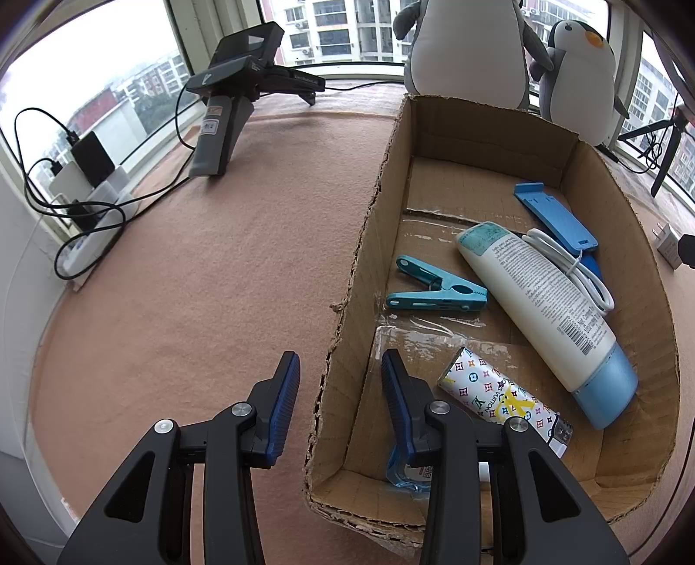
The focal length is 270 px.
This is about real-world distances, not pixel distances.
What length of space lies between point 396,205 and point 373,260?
2.41 inches

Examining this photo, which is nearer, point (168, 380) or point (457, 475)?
point (457, 475)

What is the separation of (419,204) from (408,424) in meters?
0.158

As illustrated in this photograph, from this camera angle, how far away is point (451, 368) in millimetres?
113

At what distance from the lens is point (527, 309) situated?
11.9 cm

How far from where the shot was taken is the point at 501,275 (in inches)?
5.24

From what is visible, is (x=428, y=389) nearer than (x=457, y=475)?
No

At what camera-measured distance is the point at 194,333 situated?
0.515ft

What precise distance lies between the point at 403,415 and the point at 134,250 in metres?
0.291

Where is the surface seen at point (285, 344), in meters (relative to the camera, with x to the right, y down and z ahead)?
(-0.036, 0.036, 0.149)

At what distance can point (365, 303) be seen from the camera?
0.361ft

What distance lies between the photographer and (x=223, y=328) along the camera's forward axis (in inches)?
6.21

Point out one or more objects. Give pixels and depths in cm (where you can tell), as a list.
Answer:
- stand (234, 86): 21.1 cm
- cardboard box (360, 243)

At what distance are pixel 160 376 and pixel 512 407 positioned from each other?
207 millimetres

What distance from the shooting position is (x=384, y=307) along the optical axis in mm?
148

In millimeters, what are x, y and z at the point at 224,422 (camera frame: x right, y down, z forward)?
(-38, 43, 68)

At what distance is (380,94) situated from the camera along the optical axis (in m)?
0.334

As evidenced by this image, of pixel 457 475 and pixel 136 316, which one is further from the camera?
pixel 136 316
